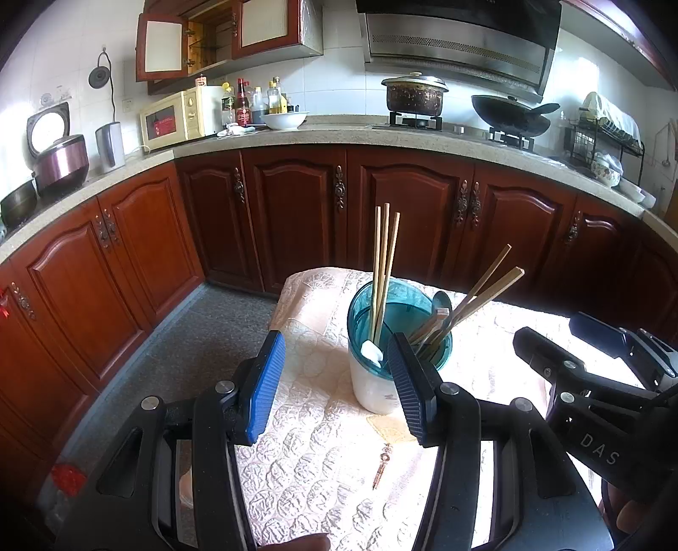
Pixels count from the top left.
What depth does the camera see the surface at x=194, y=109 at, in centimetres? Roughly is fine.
about 95 cm
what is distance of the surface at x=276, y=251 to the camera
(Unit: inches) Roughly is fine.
about 42 in
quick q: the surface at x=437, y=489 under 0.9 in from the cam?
nope
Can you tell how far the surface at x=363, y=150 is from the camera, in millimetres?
about 731 mm
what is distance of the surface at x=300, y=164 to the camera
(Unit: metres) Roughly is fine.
about 0.82 m
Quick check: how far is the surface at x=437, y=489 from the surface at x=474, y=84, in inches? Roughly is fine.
about 56 in
